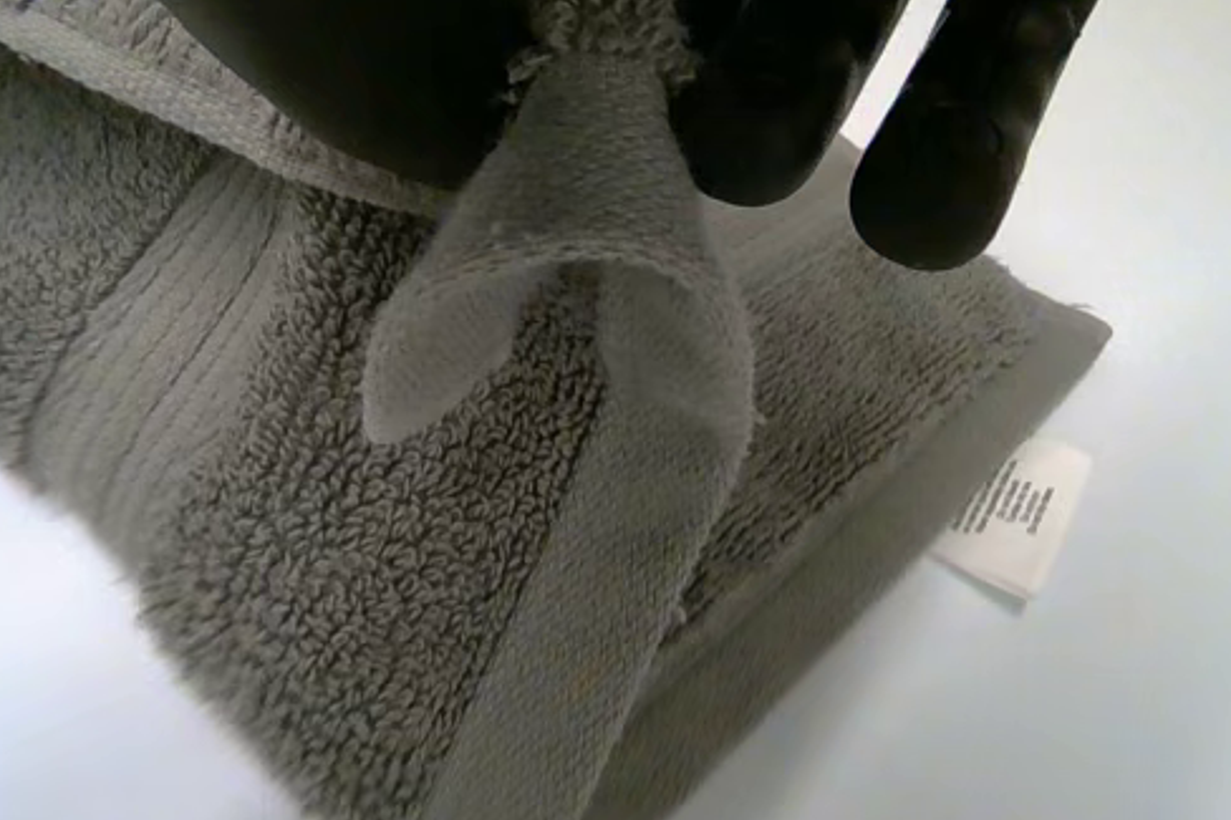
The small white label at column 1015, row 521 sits 22.6 cm from the camera.
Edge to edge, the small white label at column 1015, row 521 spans 2.2 cm.
